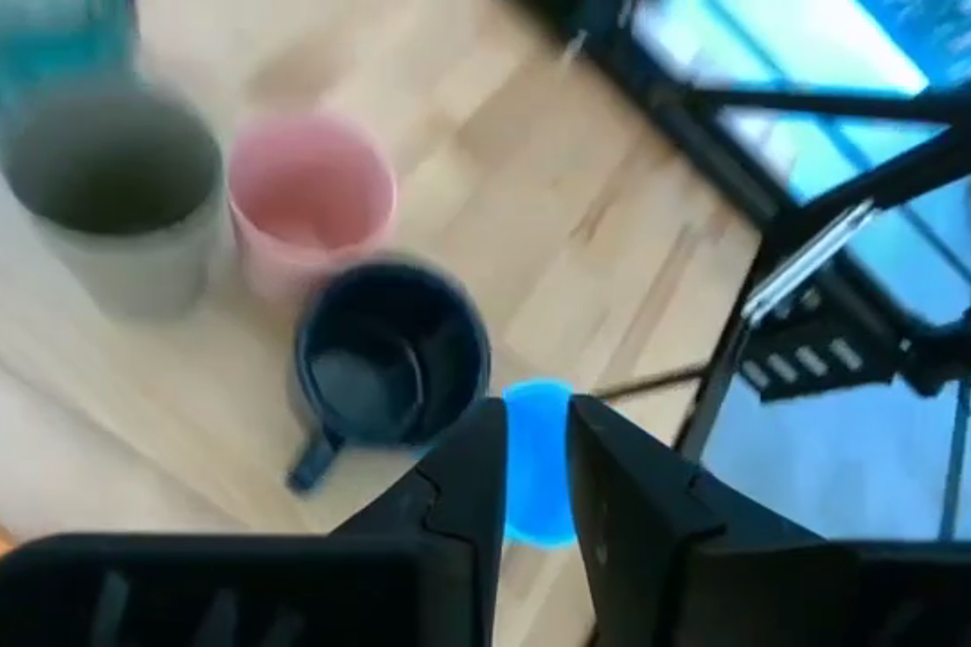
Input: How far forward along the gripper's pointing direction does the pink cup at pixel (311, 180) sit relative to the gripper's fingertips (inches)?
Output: ~9.3 in
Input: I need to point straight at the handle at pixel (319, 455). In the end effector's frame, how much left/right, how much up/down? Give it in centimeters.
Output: 10.4 cm to the left, 13.0 cm down
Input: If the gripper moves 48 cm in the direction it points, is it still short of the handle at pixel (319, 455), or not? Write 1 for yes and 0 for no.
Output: 0
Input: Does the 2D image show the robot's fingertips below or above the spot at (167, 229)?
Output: Below
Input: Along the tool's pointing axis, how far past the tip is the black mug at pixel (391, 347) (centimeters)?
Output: ~25.8 cm
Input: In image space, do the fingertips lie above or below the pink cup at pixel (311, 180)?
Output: Below
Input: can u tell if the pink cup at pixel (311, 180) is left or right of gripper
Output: Left
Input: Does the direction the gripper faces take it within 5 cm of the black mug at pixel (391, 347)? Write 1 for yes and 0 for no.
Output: 0
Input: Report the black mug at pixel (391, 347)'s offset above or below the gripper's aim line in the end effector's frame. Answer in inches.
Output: 3.4 in down
